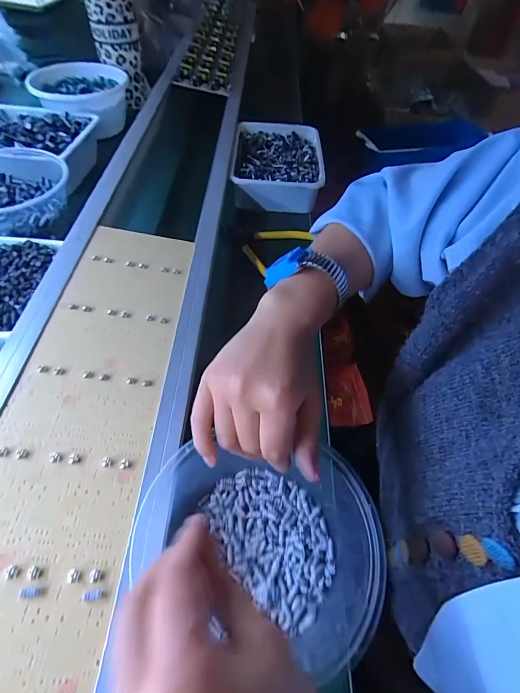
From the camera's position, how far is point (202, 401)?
0.238m

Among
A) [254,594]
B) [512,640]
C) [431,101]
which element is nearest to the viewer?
[512,640]

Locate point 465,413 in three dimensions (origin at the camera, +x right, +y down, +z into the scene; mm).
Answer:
(128, 42, 224)

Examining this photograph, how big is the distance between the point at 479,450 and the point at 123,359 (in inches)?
10.54

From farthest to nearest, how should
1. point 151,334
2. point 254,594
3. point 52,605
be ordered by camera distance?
point 151,334 > point 254,594 > point 52,605

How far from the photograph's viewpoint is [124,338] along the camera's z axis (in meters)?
0.322

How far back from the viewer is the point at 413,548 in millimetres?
236

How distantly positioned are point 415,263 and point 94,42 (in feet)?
2.613

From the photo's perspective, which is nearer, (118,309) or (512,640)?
(512,640)

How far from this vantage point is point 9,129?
506 millimetres

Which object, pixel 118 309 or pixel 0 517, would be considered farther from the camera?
pixel 118 309

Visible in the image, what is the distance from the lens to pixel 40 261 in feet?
1.274

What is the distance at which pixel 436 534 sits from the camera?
21.6 centimetres

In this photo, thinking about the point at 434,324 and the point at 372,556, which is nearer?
the point at 372,556

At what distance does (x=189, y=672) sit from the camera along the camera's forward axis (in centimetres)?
11.7

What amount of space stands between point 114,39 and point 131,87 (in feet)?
0.246

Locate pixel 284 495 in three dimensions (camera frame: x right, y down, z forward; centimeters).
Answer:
(1.9, 11.4, 27.7)

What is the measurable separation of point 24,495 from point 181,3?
155.7 centimetres

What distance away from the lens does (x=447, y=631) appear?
192mm

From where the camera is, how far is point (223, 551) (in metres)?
0.256

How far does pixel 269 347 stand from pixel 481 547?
0.522ft

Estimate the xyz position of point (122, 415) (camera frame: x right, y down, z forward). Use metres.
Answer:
(-0.107, 0.054, 0.281)

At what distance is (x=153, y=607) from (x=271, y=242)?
46.0cm
